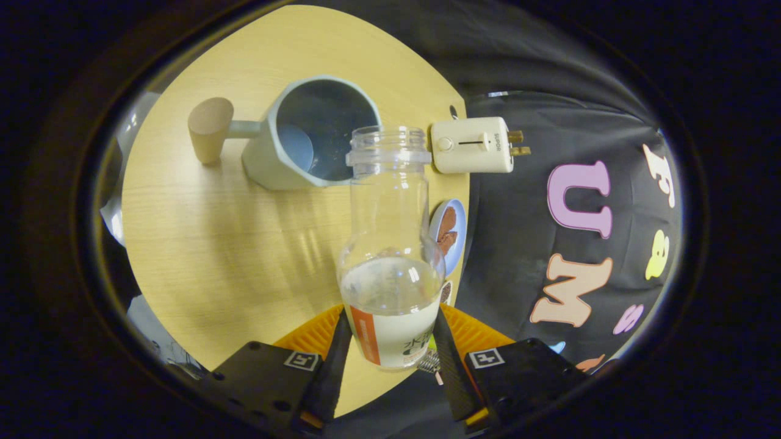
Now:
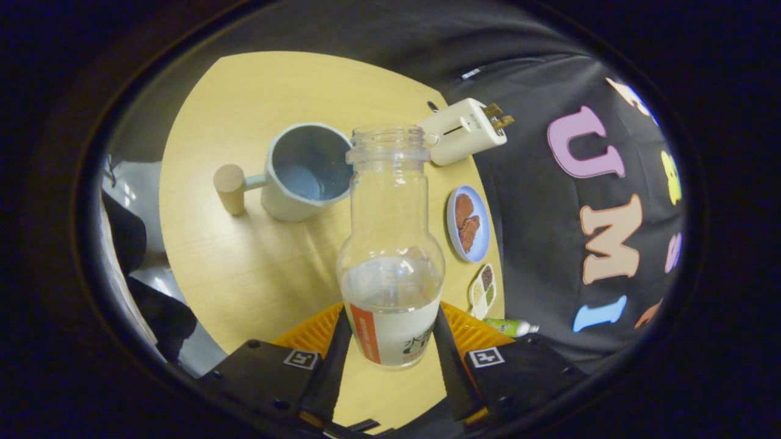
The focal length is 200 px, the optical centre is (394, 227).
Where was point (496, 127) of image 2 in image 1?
[511, 154]
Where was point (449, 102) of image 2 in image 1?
[470, 114]
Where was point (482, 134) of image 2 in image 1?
[498, 157]
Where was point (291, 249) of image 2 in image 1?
[256, 220]
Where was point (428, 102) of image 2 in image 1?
[451, 106]
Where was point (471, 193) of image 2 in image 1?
[458, 209]
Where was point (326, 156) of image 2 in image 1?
[337, 125]
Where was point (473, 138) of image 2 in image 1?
[487, 157]
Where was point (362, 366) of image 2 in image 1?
hidden
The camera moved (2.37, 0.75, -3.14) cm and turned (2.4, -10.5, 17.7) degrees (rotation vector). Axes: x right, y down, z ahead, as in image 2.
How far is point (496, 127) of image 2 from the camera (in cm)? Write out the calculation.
Match in image 1: (511, 154)
Lens distortion: too large to triangulate
Depth by eye ≈ 34.6 cm
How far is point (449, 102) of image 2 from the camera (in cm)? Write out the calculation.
Match in image 1: (470, 114)
Lens distortion: too large to triangulate
Depth by eye ≈ 77.0 cm
